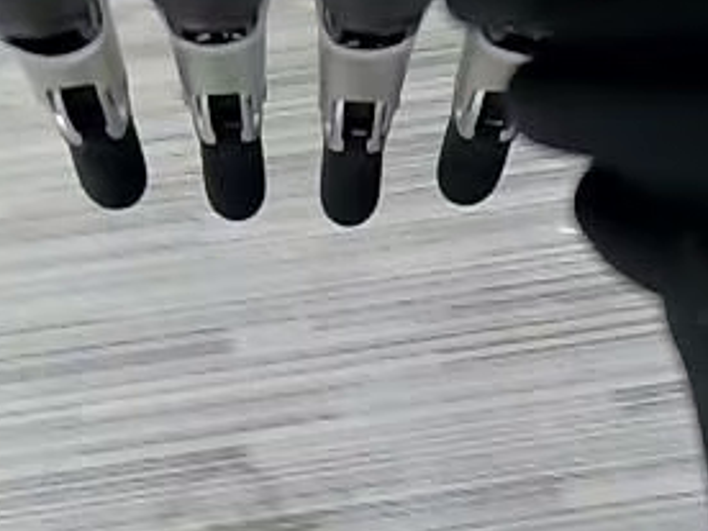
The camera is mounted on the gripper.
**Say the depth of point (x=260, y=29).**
Around 13.2cm.

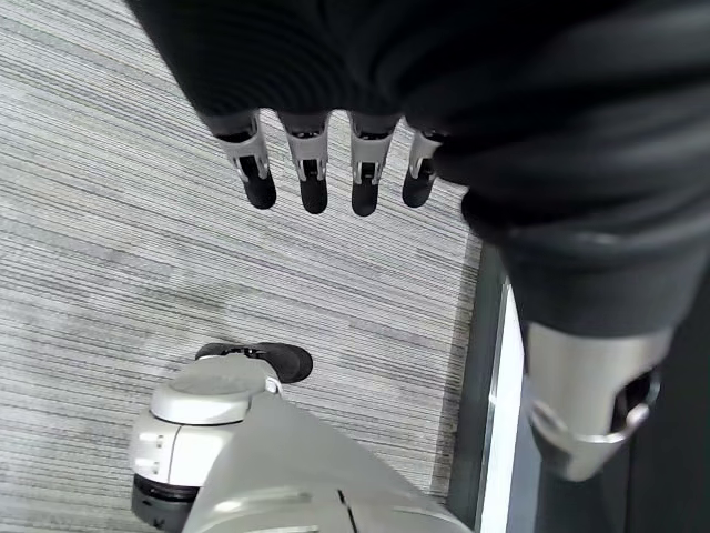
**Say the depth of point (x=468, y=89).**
Around 5.3cm.

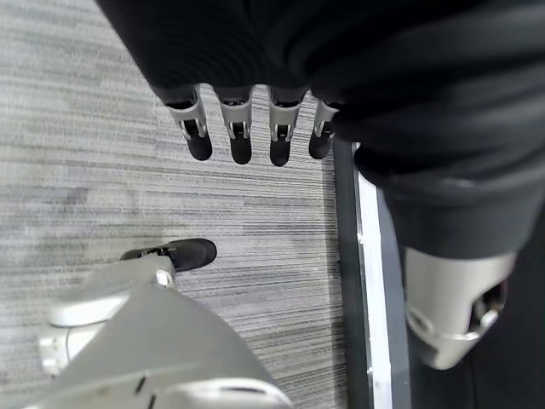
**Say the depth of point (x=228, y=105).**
Around 14.5cm.

